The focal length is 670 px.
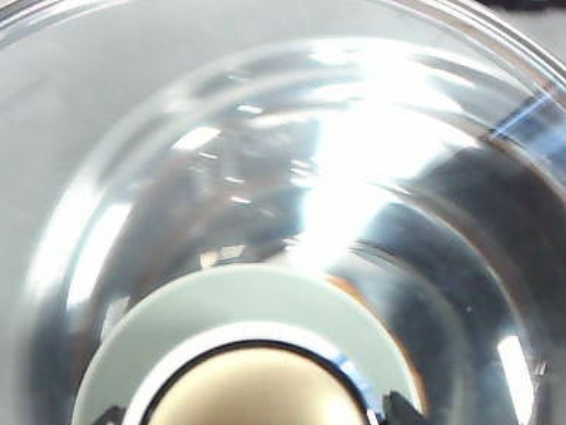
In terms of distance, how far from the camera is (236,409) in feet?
0.346

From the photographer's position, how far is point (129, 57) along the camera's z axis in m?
0.187

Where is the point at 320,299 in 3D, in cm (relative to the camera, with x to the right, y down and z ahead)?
(0.7, 1.7, 13.2)

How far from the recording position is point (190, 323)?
4.98 inches

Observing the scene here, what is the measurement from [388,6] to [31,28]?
9.1cm

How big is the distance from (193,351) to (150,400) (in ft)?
0.034

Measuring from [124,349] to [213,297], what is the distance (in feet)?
0.067

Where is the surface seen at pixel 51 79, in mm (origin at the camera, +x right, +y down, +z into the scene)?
(-62, -35, 182)

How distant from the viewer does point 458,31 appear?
183 mm

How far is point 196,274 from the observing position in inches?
5.26

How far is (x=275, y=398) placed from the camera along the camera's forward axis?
0.106 m

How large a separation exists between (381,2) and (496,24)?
0.101 ft

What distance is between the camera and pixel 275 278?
131 millimetres

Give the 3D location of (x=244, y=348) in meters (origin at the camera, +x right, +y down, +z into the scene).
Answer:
(-0.006, 0.022, 0.110)

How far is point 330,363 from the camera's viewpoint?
0.110m

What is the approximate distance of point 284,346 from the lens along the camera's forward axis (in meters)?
0.110
